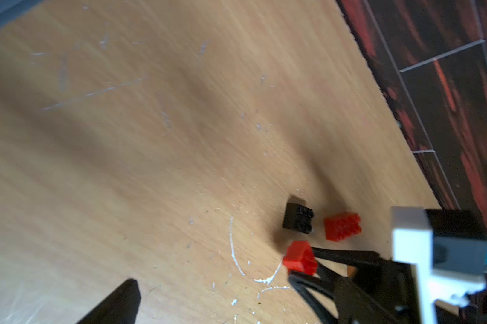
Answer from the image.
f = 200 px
TCP approach distance the red lego brick at (300, 260): 9 cm
the red lego brick at (300, 260) left or right of hand: right
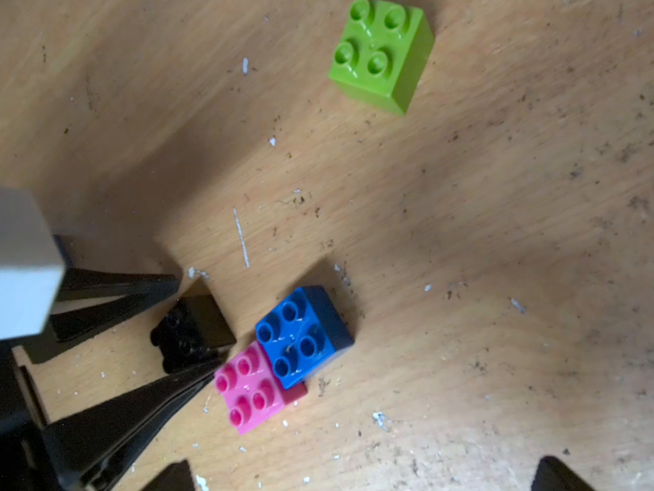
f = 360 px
TCP approach distance the dark blue brick at (303, 335): 6 cm
the dark blue brick at (303, 335) left or right of hand: left
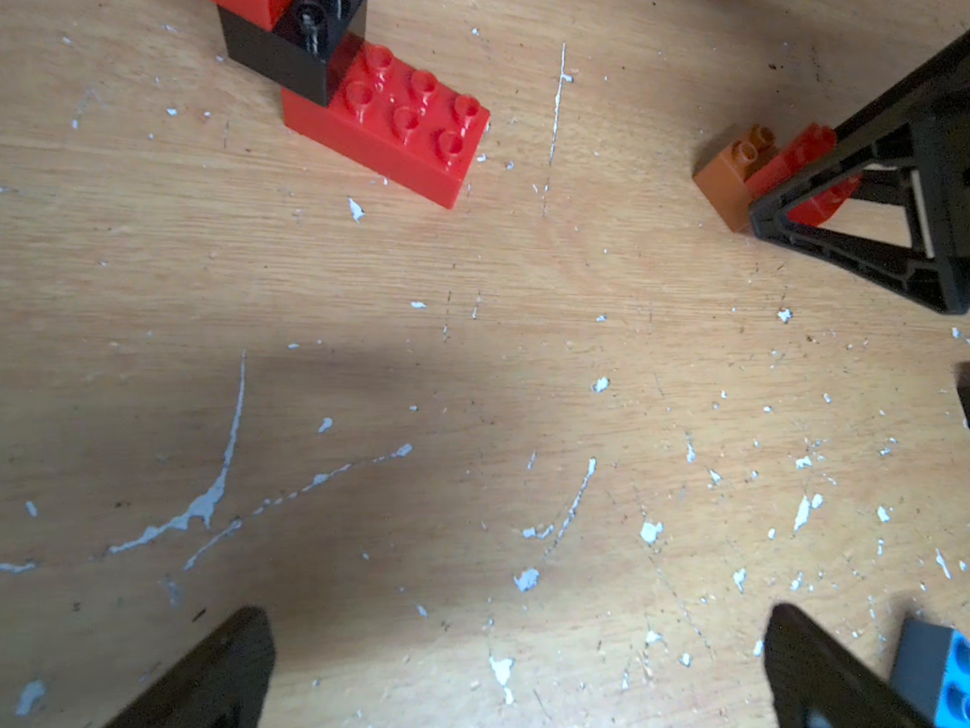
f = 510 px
TCP approach distance the orange-brown brick: 17 cm
the orange-brown brick left or right of hand: right
